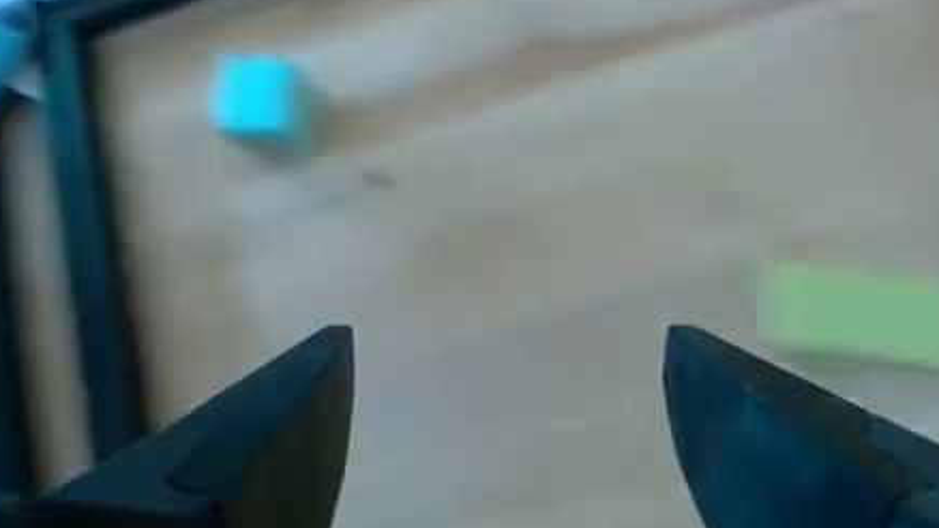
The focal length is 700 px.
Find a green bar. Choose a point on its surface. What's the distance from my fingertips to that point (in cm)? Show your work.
Where the fingertips would meet: at (517, 361), depth ~ 11.0 cm
Green bar: at (869, 314), depth ~ 25.9 cm
Forward = object depth - fingertip depth = 25.9 - 11.0 = 14.9 cm
Right of the fingertips ~ 14.6 cm
Down from the fingertips ~ 0.9 cm
Straight-line distance = sqrt(forward**2 + right**2 + down**2) = sqrt(14.9**2 + 14.6**2 + 0.9**2) = 20.9 cm
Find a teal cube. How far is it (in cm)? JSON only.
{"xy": [256, 101], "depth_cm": 28.9}
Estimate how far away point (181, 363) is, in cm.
29.8
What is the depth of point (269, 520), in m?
0.069
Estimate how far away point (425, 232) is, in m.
0.294
